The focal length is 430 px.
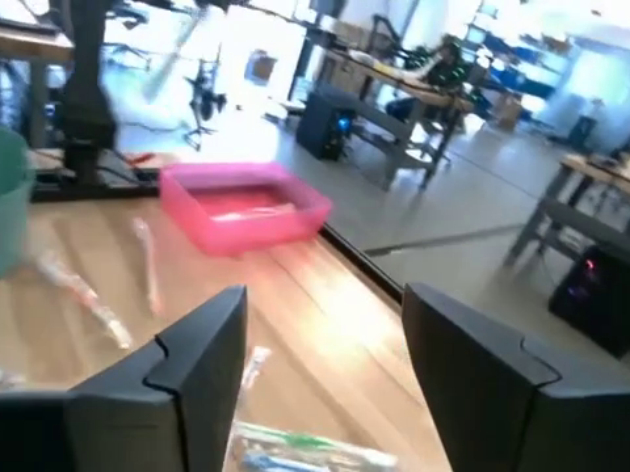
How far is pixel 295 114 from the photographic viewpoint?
14.330 ft

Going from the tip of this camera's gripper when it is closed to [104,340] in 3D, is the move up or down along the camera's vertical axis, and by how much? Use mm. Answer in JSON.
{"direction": "down", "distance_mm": 91}

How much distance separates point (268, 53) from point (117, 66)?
58.90 inches

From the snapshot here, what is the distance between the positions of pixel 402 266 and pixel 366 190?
1065mm

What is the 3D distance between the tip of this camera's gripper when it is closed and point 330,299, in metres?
0.524

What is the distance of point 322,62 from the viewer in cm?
412.0

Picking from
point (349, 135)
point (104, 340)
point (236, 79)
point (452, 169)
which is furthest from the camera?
point (452, 169)

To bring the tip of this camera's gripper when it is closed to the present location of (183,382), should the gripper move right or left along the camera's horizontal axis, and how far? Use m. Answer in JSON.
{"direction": "left", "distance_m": 0.024}

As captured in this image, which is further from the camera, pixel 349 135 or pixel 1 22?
pixel 349 135

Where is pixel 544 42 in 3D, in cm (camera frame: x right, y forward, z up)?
(265.8, 503.9, 225.3)

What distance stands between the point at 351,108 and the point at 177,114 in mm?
1480

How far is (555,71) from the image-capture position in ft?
16.617

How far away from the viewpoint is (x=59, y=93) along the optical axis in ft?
1.842

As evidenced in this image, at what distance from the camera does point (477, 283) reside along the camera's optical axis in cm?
271.2

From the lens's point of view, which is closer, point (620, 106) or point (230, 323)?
point (230, 323)

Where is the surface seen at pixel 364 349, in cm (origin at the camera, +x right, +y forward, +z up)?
(6.3, 55.7, -14.6)

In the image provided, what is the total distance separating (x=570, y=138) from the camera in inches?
200.21

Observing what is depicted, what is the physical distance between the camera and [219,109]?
138.16 inches

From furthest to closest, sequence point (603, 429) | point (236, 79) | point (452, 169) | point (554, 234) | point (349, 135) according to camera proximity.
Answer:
1. point (452, 169)
2. point (236, 79)
3. point (349, 135)
4. point (554, 234)
5. point (603, 429)

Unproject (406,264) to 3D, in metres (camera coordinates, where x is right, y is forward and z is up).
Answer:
(0.552, 2.643, -0.171)

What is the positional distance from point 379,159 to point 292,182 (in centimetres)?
307.1

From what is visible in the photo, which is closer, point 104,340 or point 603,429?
point 603,429

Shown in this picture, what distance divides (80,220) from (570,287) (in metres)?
2.805

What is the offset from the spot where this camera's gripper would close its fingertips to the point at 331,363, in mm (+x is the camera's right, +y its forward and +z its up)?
(14, 408, -136)

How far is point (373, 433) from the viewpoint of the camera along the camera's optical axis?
45.0cm

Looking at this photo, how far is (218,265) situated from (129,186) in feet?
0.714

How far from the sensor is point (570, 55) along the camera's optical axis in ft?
16.220
